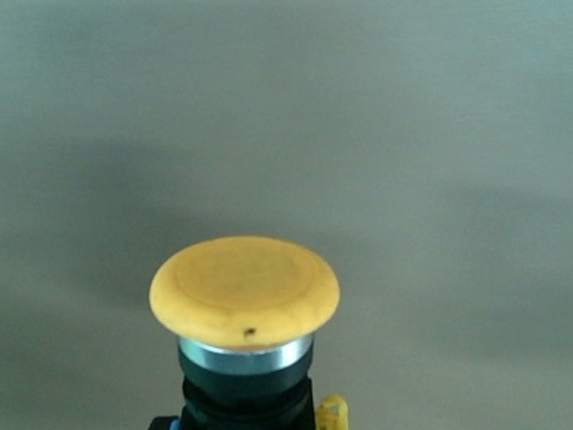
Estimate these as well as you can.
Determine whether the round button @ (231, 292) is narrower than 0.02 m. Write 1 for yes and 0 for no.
0
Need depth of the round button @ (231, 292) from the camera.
12.9 cm
